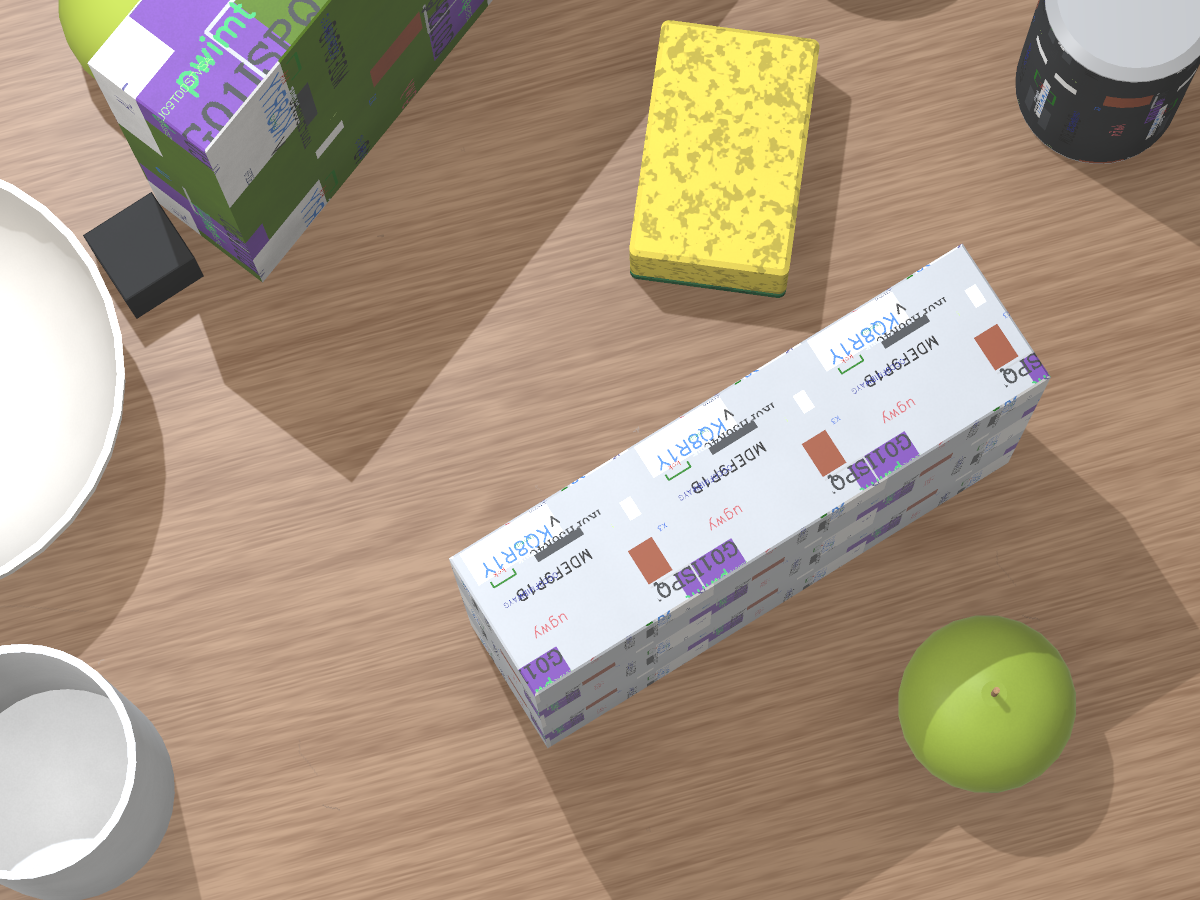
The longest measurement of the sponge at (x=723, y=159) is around 0.10 m.
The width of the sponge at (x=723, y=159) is 0.06 m.
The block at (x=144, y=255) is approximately 0.03 m in width.
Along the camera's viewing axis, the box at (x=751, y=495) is 1.30 m out.
